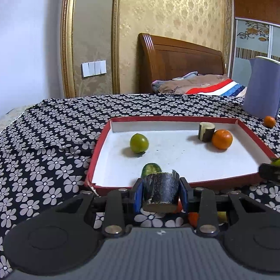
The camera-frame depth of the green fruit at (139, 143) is 28.1 centimetres.
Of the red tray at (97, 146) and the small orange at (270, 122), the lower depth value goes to the red tray.
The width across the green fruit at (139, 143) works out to 3.5 centimetres.
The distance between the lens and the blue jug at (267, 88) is 46.7 centimetres.
